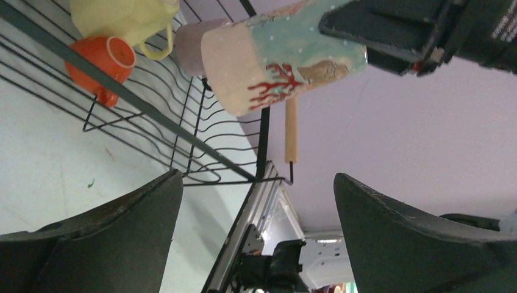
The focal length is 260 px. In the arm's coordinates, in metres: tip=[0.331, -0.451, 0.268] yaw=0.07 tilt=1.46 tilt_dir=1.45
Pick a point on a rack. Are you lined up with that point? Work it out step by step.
Rack: at (187, 112)
Spot straight below the gripper: (40, 223)
Error right in the picture ≈ 0.157 m
Error up in the picture ≈ 0.224 m
Picture right, in the arm's axes = (cos(yaw), sin(yaw)) = (cos(0.07), sin(0.07)) = (0.998, 0.070)
Picture up, in the arm's axes = (-sin(yaw), cos(yaw)) = (-0.070, 0.998)
Move = error right · picture right + error up · picture up = 0.157 · (0.998, 0.070) + 0.224 · (-0.070, 0.998) = (0.141, 0.235) m
Target = tip + move = (0.331, -0.451) + (0.141, 0.235) = (0.472, -0.216) m
Length of the move = √(0.141² + 0.235²) = 0.274 m
Lined up (within 0.02 m)? 0.274 ≥ 0.02, so no
